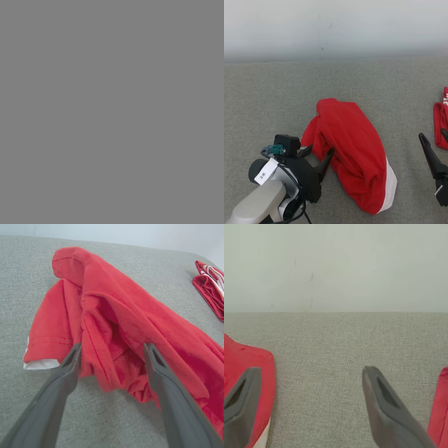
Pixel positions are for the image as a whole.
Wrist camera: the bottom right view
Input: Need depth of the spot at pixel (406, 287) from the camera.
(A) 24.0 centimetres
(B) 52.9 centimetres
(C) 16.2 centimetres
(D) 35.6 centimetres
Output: (B)
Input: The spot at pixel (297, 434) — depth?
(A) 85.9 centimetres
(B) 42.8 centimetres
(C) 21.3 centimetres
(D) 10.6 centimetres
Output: (C)
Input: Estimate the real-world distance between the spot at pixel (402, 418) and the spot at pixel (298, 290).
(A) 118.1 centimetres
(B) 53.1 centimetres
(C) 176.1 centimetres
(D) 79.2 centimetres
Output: (B)
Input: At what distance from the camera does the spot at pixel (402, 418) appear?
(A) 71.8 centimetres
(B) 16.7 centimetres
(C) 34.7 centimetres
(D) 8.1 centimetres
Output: (D)
